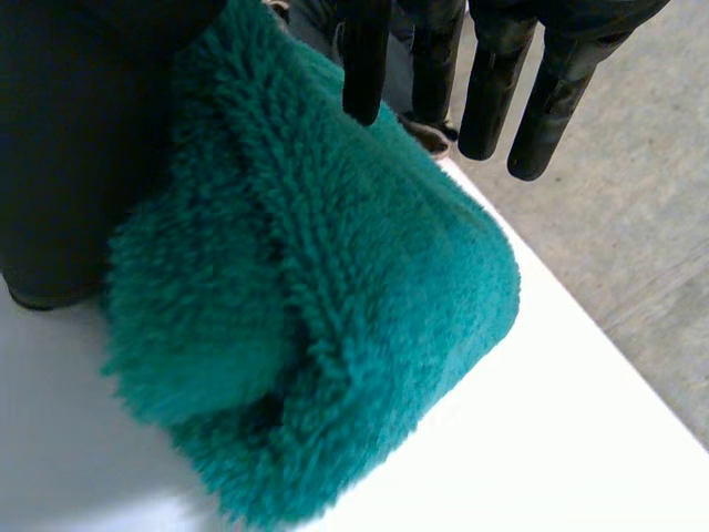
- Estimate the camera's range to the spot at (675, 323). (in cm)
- In this image, the depth of the spot at (675, 323) is roughly 54.5 centimetres.
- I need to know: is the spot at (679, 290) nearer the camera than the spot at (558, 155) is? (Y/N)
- Y
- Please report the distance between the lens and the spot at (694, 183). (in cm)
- Seen from the camera, the spot at (694, 183) lies at a depth of 55.2 centimetres.
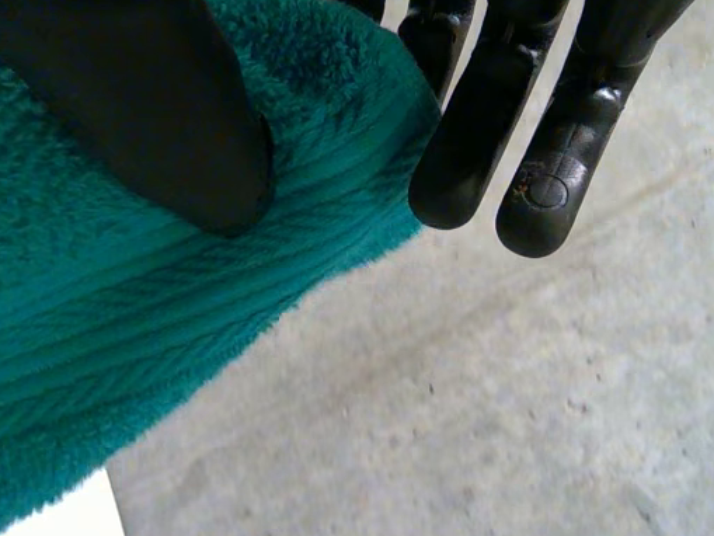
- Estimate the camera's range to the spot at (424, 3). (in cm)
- In this image, the depth of the spot at (424, 3) is roughly 12.9 centimetres.
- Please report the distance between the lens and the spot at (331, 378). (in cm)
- Seen from the camera, the spot at (331, 378) lies at a depth of 73.6 centimetres.
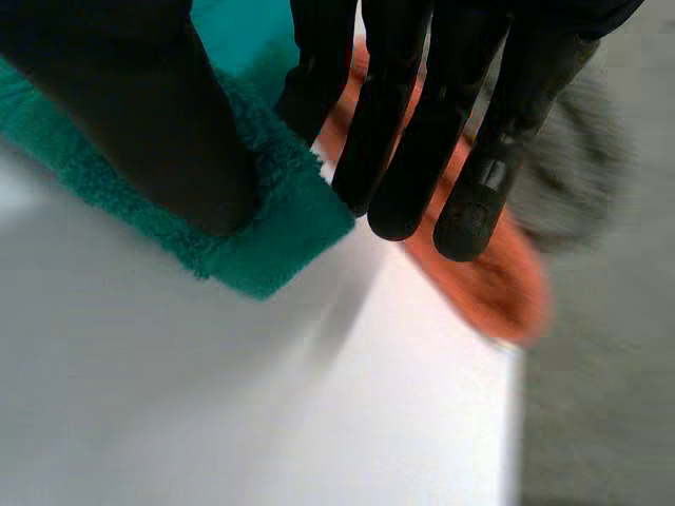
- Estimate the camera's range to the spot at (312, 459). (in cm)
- In this image, the depth of the spot at (312, 459) is roughly 14.6 centimetres.
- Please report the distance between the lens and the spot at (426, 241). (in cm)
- Seen from the camera, the spot at (426, 241) lies at a depth of 23.5 centimetres.
